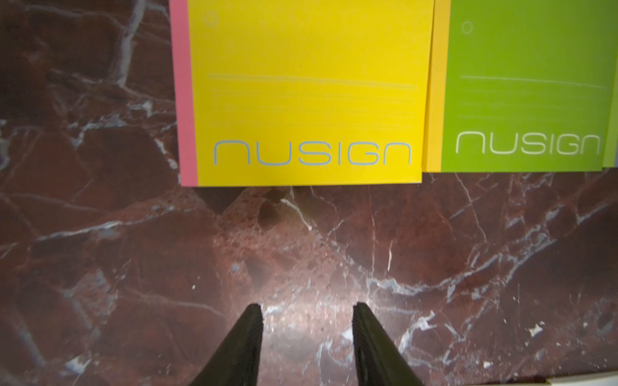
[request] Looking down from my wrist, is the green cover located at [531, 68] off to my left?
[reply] No
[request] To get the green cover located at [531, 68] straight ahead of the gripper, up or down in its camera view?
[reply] Up
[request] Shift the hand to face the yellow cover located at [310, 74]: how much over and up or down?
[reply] Right by 0.1 cm and up by 8.8 cm
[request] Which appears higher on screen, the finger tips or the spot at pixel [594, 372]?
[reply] The finger tips
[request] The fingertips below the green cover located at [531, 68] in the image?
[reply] Yes
